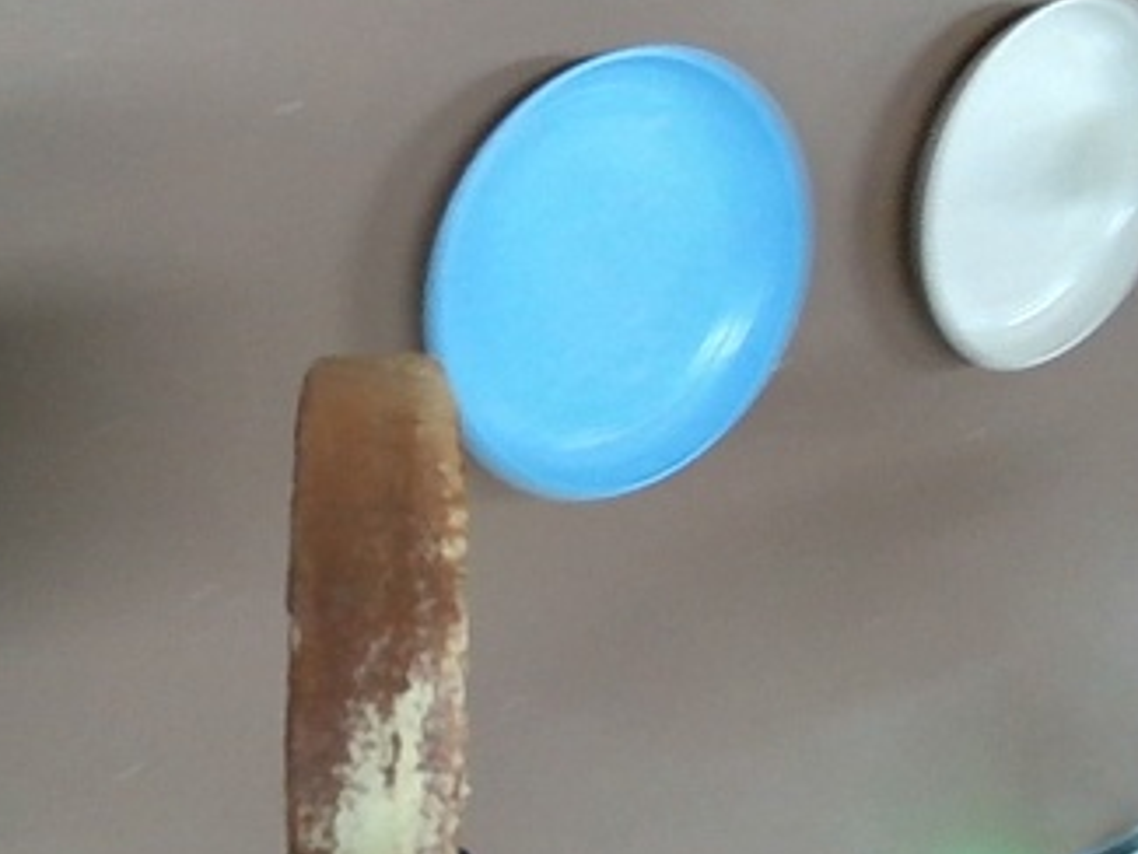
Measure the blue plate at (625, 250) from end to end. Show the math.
Actual size ≈ 20.3 cm
Opposite edges: (515, 480), (723, 63)
Size in pixels = sqrt((723 - 515)^2 + (480 - 63)^2) = 466 px
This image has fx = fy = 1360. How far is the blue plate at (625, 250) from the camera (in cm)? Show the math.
Depth = focal length * actual size / size in pixels = 1360 * 20.3 / 466 = 59.2 cm
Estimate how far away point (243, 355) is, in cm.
53.3
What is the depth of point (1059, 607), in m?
0.90
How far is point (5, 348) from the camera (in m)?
0.48
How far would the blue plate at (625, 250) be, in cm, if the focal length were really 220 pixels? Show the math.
Depth = focal length * actual size / size in pixels = 220 * 20.3 / 466 = 9.6 cm
